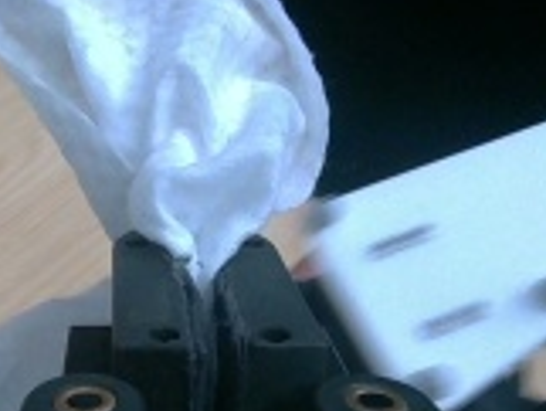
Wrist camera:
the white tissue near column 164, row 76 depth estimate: 11.4 cm
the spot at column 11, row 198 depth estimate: 36.9 cm
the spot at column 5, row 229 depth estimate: 34.9 cm
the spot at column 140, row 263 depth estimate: 9.6 cm
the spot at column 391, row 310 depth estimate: 15.8 cm
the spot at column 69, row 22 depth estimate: 11.6 cm
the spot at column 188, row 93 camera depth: 11.2 cm
